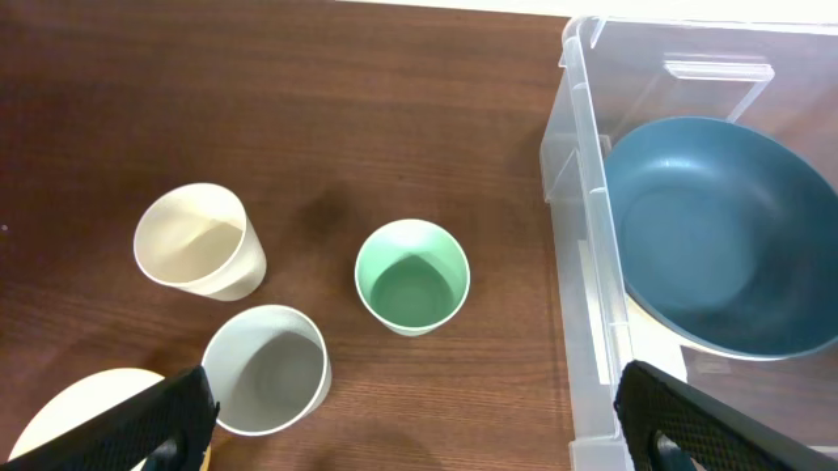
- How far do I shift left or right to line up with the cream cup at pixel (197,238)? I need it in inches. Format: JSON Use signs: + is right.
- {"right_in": -6.9}
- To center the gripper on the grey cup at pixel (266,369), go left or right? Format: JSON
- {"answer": "left"}
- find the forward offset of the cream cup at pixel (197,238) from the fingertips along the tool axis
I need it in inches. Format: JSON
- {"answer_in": 8.9}
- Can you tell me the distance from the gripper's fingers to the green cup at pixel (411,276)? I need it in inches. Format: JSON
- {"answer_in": 10.4}
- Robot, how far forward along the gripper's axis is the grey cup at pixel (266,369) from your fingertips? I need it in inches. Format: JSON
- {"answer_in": 7.3}
